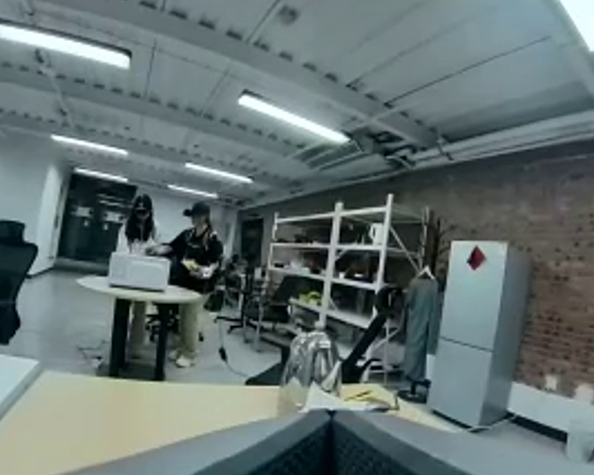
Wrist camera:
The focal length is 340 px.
1. In this photo, does the spot at pixel (117, 279) lie less than 5 meters from the point the shot was taken from? Return a boolean.
True
2. How much distance separates the camera from the spot at pixel (48, 16) (m)? No need to be exact.
2.2
3. Which one is less deep in the scene, the spot at pixel (132, 320) or the spot at pixel (472, 400)?
spot at pixel (472, 400)
4. depth from camera for the spot at pixel (505, 369)
(in m) No need to be exact.
2.3
